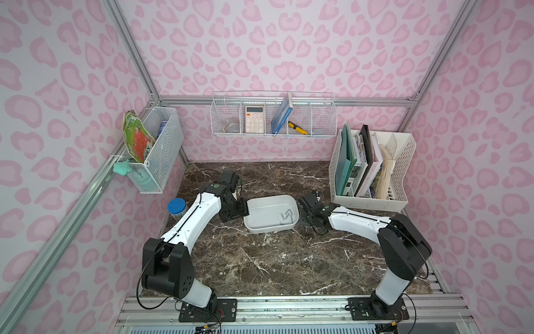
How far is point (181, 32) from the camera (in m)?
0.784
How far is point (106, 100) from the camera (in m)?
0.704
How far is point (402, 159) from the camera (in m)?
1.018
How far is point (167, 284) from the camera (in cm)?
44.0
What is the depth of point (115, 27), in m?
0.729
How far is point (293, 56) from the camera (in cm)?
85.2
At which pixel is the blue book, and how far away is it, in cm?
(281, 119), 91.1 cm
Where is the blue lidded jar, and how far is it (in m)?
(174, 204), 0.810 m
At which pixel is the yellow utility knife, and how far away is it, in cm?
(292, 125), 100.3 cm
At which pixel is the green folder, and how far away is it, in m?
(345, 163), 0.816 m
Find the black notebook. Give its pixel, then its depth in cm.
(365, 132), 90.8 cm
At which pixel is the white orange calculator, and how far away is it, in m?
(254, 115), 0.967 m
